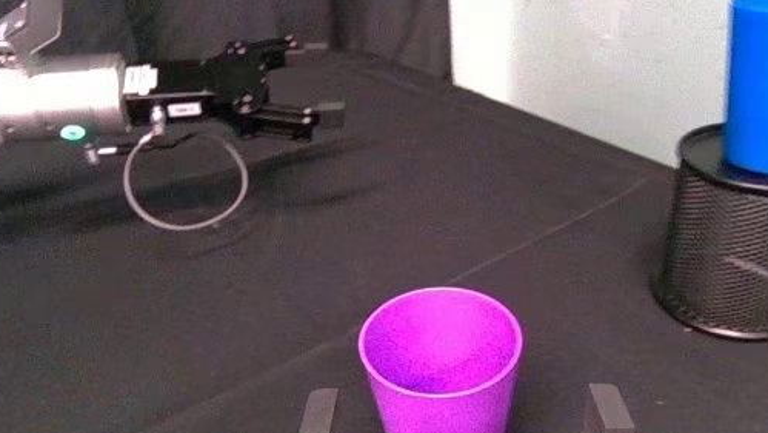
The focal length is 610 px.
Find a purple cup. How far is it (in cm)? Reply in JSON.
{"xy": [442, 347], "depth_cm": 27.2}
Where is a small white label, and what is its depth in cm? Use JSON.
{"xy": [190, 108], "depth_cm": 42.6}
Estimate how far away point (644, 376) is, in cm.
32.2
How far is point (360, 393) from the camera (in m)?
0.33
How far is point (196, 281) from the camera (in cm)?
42.5
